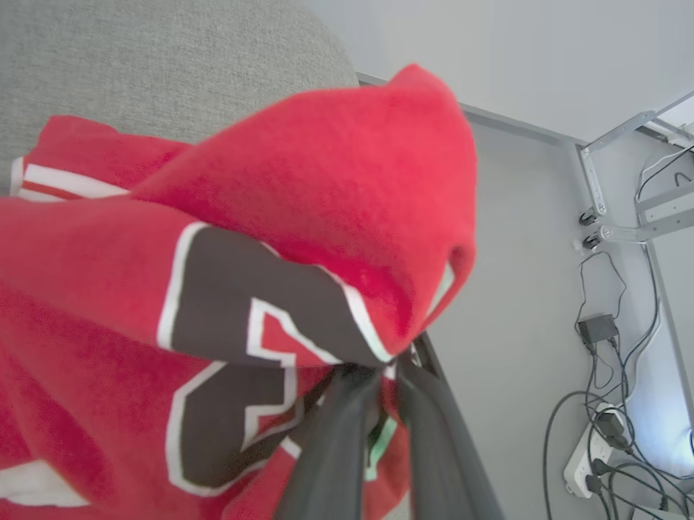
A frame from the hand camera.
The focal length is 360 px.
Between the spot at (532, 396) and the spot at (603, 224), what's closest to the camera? spot at (532, 396)
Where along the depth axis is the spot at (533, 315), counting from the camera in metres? 0.728
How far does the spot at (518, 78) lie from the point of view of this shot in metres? 0.650
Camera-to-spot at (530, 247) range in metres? 0.775
